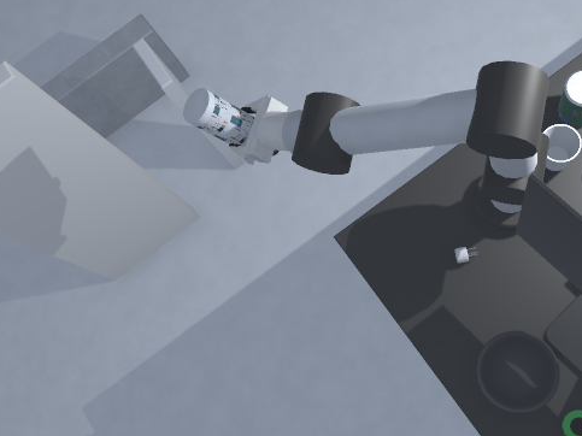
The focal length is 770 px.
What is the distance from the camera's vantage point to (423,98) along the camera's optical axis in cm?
114.0

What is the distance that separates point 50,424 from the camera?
227.5 centimetres

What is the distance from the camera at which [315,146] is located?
1.22 m

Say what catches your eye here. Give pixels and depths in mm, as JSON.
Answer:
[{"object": "bowl", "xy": [517, 372], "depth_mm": 1386}]

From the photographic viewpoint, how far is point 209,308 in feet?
7.41

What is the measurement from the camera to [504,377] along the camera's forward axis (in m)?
1.39

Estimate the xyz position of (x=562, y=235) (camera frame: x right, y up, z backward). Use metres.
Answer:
(0.393, -0.025, -1.099)

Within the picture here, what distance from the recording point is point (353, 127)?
1195 millimetres

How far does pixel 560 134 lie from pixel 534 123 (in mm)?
438

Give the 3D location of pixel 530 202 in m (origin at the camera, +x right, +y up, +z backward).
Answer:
(0.347, 0.022, -1.099)

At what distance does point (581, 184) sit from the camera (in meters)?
1.45

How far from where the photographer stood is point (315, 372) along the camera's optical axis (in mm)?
2140

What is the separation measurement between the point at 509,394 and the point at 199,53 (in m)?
1.55
